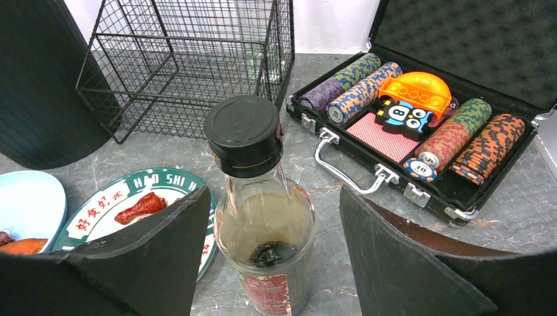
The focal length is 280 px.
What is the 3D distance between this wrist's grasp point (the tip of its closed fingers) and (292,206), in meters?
0.015

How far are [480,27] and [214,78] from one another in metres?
0.453

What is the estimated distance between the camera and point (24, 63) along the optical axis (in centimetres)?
33.7

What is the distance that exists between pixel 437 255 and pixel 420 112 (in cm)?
39.3

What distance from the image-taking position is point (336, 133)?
39.8cm

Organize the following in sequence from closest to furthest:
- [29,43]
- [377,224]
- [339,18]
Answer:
[377,224], [29,43], [339,18]

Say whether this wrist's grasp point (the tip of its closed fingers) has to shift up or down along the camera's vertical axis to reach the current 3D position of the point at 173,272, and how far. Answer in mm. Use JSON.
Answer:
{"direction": "down", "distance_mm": 22}

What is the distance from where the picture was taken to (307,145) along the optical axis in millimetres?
438

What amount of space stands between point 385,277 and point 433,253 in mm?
28

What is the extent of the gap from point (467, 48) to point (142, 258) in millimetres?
520

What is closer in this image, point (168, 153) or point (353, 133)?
point (353, 133)

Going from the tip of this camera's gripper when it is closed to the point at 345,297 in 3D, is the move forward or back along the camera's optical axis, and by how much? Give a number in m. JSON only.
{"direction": "forward", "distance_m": 0.147}

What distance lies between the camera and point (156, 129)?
489 mm

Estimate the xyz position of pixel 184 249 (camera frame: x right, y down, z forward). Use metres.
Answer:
(-0.035, 0.034, 0.107)

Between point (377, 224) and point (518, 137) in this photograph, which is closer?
point (377, 224)

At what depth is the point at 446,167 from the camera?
360mm

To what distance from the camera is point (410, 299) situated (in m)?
0.071

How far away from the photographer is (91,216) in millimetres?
368

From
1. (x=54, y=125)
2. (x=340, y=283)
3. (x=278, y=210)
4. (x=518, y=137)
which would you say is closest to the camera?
(x=278, y=210)

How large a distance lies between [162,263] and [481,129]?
44.9 cm

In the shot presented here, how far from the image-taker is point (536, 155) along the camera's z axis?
1.293 feet

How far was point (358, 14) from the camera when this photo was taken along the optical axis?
548 mm

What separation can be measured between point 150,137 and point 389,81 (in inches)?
15.85

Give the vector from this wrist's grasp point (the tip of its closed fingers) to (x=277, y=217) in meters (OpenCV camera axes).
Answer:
(0.001, 0.014, 0.002)

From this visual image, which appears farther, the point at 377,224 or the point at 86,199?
the point at 86,199

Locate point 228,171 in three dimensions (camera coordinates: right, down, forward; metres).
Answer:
(-0.021, 0.005, 0.122)

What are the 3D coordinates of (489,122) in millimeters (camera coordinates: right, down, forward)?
(300, -51, 398)
